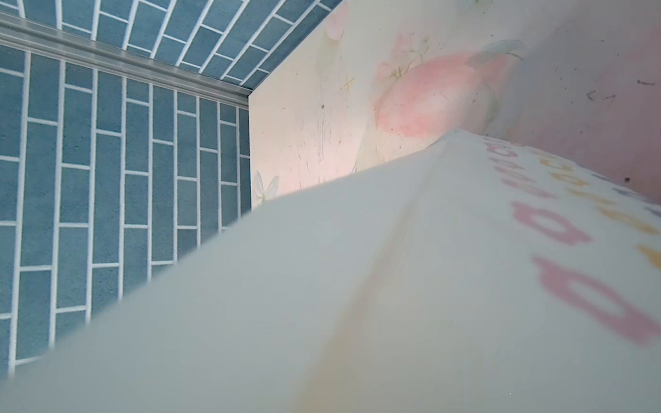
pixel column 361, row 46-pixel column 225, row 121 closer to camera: pixel column 361, row 46
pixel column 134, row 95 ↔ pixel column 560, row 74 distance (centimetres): 69.7
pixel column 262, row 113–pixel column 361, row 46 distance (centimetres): 30.1
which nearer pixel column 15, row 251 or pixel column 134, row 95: pixel column 15, row 251
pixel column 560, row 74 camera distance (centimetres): 23.3
